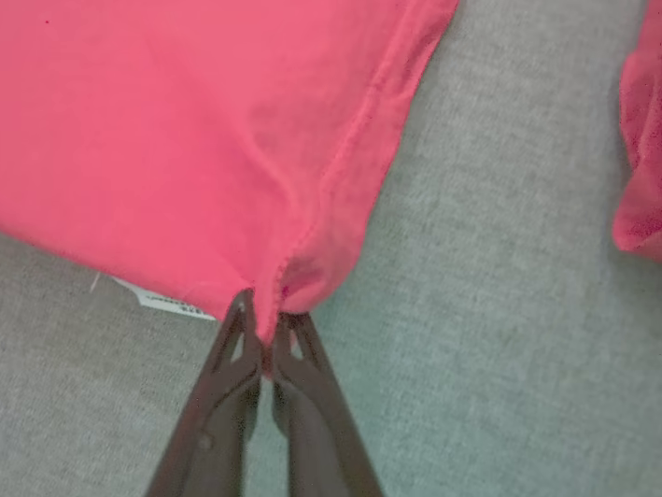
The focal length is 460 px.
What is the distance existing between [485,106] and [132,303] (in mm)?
145

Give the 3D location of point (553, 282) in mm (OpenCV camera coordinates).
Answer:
(73, 11, 164)

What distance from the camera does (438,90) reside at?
176 millimetres

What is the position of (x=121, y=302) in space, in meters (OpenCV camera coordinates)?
(-0.075, 0.019, 0.156)

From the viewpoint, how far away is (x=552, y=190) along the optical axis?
0.17 metres

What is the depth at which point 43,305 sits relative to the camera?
15.5 cm

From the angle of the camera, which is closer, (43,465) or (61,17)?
(43,465)

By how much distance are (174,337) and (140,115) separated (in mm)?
82

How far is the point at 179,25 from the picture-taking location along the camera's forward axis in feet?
0.56

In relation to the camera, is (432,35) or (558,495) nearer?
(558,495)

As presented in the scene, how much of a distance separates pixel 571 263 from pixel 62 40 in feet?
0.67

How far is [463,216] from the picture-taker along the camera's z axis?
0.547 ft

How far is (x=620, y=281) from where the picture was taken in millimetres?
165

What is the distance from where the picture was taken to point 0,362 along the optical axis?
5.99 inches

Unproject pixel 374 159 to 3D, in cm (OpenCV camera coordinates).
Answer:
(1.4, -3.0, 15.8)

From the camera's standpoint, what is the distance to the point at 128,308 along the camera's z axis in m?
0.16

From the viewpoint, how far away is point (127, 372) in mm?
153

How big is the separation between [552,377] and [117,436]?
147mm

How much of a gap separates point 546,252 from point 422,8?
0.10 metres

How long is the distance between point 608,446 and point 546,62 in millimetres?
133

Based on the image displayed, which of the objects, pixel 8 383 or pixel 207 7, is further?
pixel 207 7
